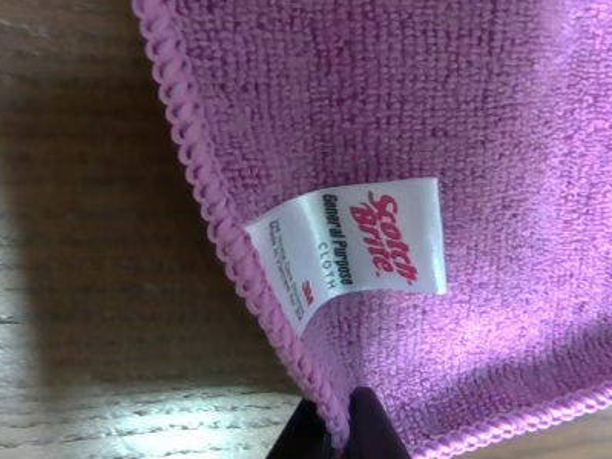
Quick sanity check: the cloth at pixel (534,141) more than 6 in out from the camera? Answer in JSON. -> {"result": false}
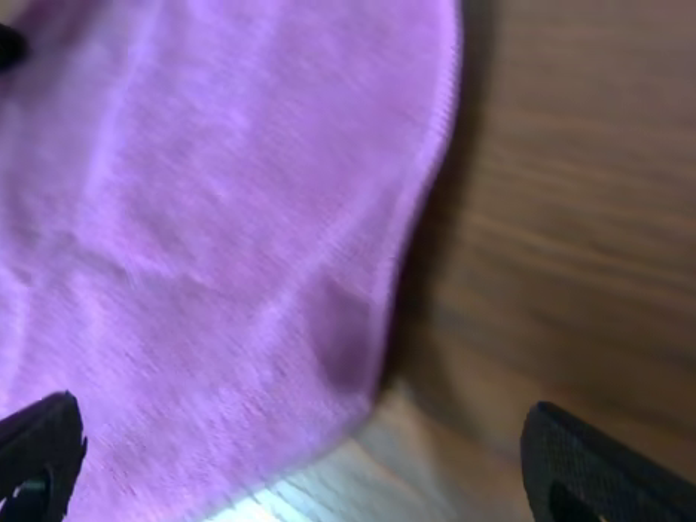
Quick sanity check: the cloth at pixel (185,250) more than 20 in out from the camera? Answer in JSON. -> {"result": false}
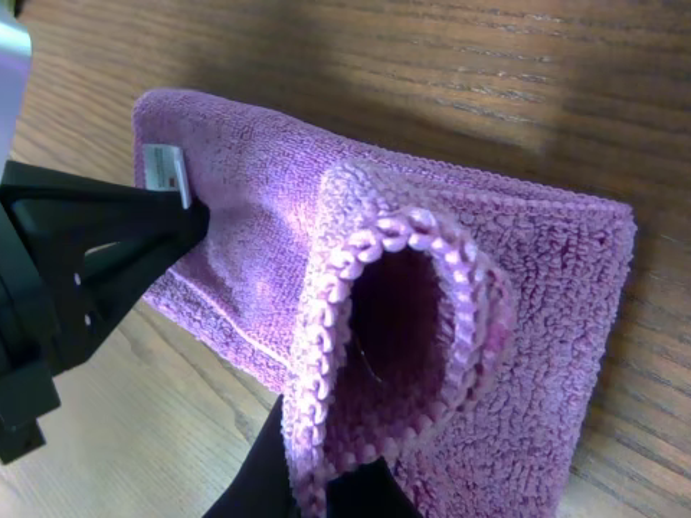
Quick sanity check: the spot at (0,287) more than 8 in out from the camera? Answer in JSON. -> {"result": false}
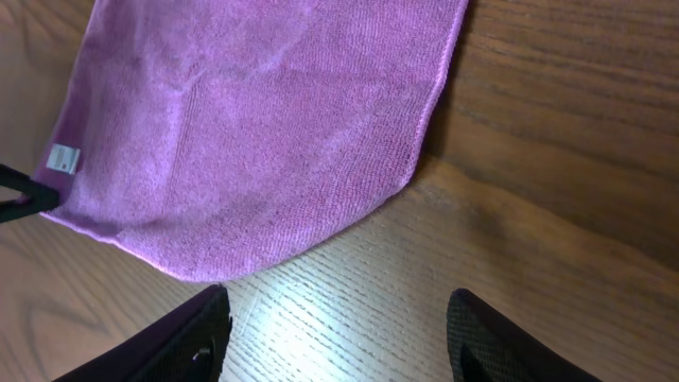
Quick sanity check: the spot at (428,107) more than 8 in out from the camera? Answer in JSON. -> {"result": false}
